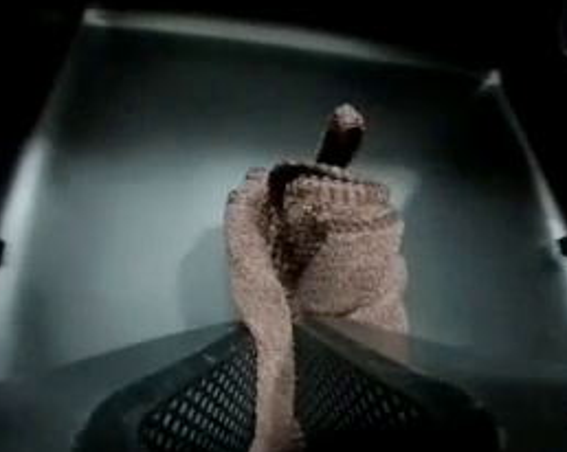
Taking depth into account, pixel (201, 213) and pixel (231, 95) are 63 millimetres apart.
When pixel (442, 130) and pixel (49, 268) are compared by distance to the camera, the closer is pixel (49, 268).
Pixel (159, 382) is at a depth of 77 millimetres.
In camera coordinates, pixel (201, 213) has a depth of 137 millimetres.
Relative to the camera, pixel (218, 130) sits at a depth of 148 millimetres.
In the real scene, pixel (216, 95) and pixel (218, 130) are separated by 21 millimetres, point to point.
The camera sees pixel (231, 95) at a depth of 155 millimetres.
The segment joining pixel (442, 130) and pixel (49, 268) has a length of 211 millimetres.
